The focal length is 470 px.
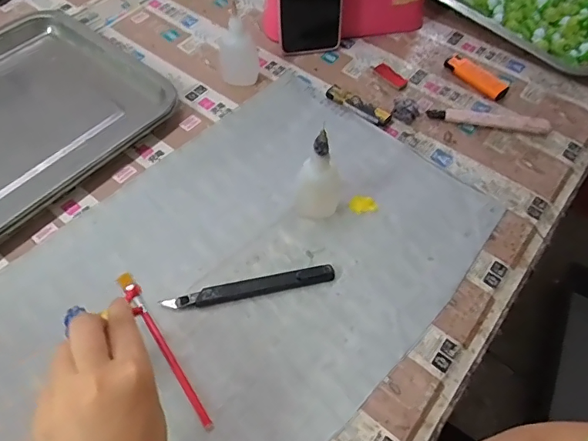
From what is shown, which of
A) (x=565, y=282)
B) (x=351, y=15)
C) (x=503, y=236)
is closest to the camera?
(x=503, y=236)

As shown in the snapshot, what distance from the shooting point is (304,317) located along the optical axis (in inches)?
15.87

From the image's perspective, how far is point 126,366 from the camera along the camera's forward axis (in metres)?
0.265

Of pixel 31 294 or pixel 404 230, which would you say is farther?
pixel 404 230

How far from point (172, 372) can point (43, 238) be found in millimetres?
187

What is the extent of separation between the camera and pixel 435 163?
50.3cm

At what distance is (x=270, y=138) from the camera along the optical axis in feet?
1.729

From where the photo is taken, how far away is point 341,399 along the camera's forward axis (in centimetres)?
36.6

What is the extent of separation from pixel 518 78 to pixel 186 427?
20.82 inches

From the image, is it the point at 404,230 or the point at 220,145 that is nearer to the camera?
the point at 404,230

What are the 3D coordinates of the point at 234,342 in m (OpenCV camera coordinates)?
(-0.049, 0.101, 0.389)

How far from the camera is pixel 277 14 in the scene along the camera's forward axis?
1.852 ft

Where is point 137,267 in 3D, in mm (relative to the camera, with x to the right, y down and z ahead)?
(-143, 43, 426)

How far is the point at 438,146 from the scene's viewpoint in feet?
1.689

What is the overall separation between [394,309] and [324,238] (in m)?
0.092

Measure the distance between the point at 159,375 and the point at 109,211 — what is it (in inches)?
7.05

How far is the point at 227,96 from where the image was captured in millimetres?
549

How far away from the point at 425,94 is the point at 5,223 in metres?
0.472

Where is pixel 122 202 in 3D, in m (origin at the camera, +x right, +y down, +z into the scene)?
(-0.172, -0.018, 0.466)

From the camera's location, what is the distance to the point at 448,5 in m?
0.630

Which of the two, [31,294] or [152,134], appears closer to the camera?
[31,294]

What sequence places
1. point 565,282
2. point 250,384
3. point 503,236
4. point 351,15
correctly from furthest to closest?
point 565,282, point 351,15, point 503,236, point 250,384

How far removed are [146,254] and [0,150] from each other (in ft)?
0.727
